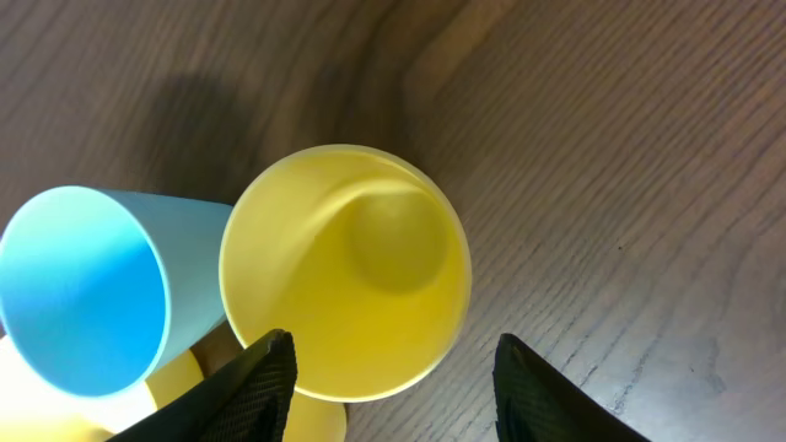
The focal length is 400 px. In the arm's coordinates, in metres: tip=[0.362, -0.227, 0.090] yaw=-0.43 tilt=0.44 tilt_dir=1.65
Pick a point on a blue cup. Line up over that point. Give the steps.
Blue cup: pixel (111, 295)
Spot straight below the gripper: (435, 286)
Error right in the picture ≈ -0.134 m
Error up in the picture ≈ -0.002 m
Picture right, in the arm's axes = (cos(yaw), sin(yaw)) = (cos(-0.43), sin(-0.43)) = (0.909, -0.417)
Picture up, in the arm's axes = (-sin(yaw), cos(yaw)) = (0.417, 0.909)
Move = error right · picture right + error up · picture up = -0.134 · (0.909, -0.417) + (-0.002) · (0.417, 0.909) = (-0.123, 0.054) m
New position = tip + move = (0.362, -0.227) + (-0.123, 0.054) = (0.239, -0.173) m
Length of the move = √((-0.123)² + 0.054²) = 0.134 m
Lined up to begin with (within 0.02 m)? 0.134 ≥ 0.02, so no
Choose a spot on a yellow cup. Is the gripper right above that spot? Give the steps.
Yellow cup: pixel (348, 269)
Spot straight below the gripper: (435, 286)
Error right in the picture ≈ -0.042 m
Error up in the picture ≈ 0.007 m
Picture right, in the arm's axes = (cos(yaw), sin(yaw)) = (cos(-0.43), sin(-0.43)) = (0.909, -0.417)
Picture up, in the arm's axes = (-sin(yaw), cos(yaw)) = (0.417, 0.909)
Move = error right · picture right + error up · picture up = -0.042 · (0.909, -0.417) + 0.007 · (0.417, 0.909) = (-0.035, 0.024) m
New position = tip + move = (0.362, -0.227) + (-0.035, 0.024) = (0.327, -0.203) m
Length of the move = √((-0.035)² + 0.024²) = 0.042 m
Lined up (within 0.02 m)? 0.042 ≥ 0.02, so no
